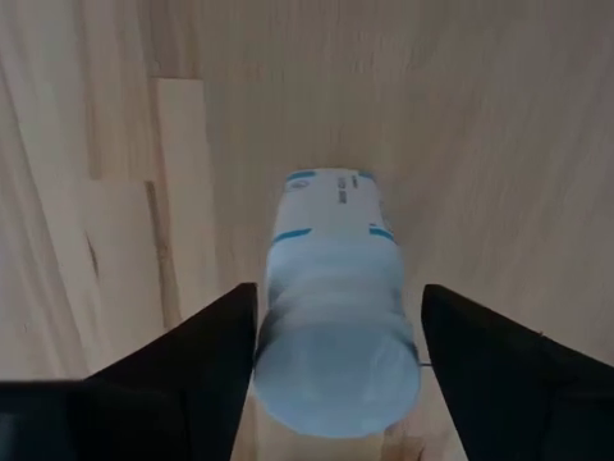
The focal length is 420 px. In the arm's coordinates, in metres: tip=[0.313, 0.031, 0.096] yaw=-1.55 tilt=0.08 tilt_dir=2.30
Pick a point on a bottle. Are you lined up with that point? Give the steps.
Bottle: pixel (333, 314)
Going straight down, the gripper lands at: (348, 306)
Gap right in the image ≈ -0.004 m
Gap up in the image ≈ 0.009 m
Image right, in the arm's axes = (cos(yaw), sin(yaw)) = (cos(-1.55), sin(-1.55)) = (0.021, -1.000)
Image up, in the arm's axes = (-sin(yaw), cos(yaw)) = (1.000, 0.021)
Move = gap right × image right + gap up × image up = -0.004 × (0.021, -1.000) + 0.009 × (1.000, 0.021) = (0.009, 0.004) m
New position = tip + move = (0.313, 0.031) + (0.009, 0.004) = (0.322, 0.035) m
Distance to move = √(0.009² + 0.004²) = 0.010 m
Lined up (within 0.02 m)? 0.010 < 0.02, so yes
